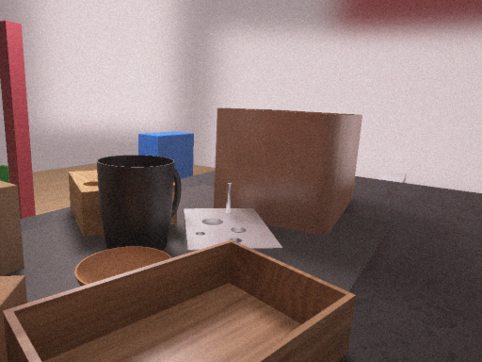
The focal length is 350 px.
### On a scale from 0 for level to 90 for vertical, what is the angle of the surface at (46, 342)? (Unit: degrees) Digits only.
90

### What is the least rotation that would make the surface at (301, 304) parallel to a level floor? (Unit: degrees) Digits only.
90

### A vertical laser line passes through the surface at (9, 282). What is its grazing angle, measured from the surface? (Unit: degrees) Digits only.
89

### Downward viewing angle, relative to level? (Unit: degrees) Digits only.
12

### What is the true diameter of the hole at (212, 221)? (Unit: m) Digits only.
0.03

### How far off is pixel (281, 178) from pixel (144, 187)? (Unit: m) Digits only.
0.23

